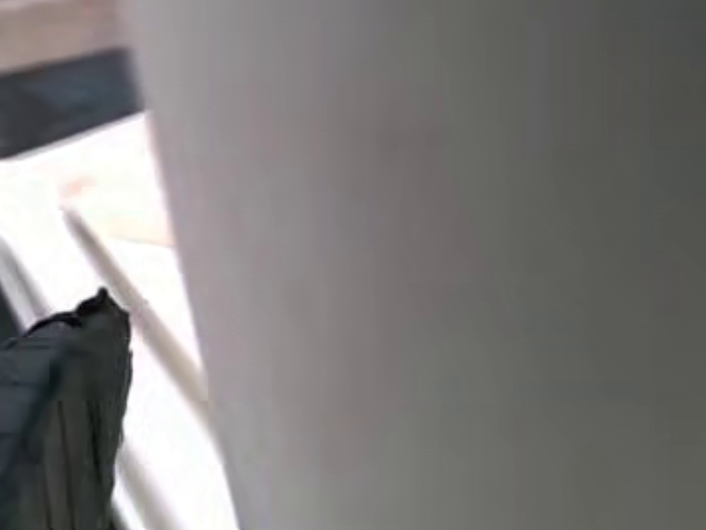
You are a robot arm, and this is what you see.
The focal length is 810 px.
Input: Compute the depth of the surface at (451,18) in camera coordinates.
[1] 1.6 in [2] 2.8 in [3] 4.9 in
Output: 1
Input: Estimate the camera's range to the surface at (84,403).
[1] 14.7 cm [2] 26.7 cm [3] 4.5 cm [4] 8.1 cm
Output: 4
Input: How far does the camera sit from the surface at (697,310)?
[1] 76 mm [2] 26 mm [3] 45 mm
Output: 3
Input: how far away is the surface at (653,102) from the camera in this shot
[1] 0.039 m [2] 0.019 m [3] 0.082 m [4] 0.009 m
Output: 1
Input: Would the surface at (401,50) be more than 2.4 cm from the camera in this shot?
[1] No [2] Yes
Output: 2
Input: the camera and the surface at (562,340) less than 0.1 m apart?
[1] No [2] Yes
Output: 2
